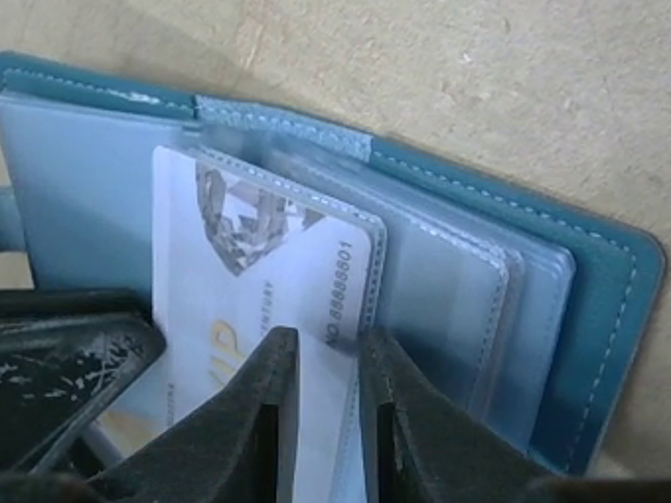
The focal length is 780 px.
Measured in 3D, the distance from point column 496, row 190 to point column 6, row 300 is 117 millimeters.
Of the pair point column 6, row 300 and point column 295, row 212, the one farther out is point column 6, row 300.
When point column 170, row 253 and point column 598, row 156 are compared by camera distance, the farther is point column 170, row 253.
